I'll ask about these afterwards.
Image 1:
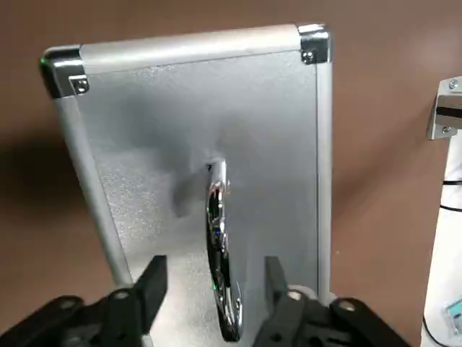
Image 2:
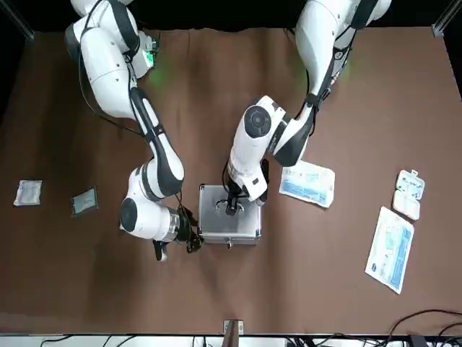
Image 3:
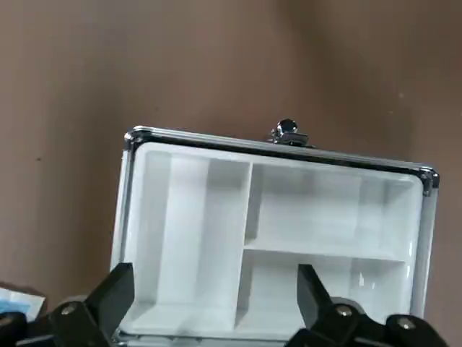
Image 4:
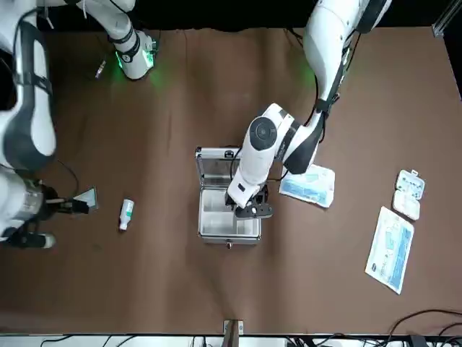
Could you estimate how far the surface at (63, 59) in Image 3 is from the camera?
0.303 m
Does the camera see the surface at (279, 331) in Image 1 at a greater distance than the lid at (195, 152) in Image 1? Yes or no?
No
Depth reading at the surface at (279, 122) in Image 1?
0.167 m
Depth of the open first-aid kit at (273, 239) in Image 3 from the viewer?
0.249 m
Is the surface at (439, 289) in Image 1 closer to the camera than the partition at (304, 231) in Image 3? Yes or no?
No
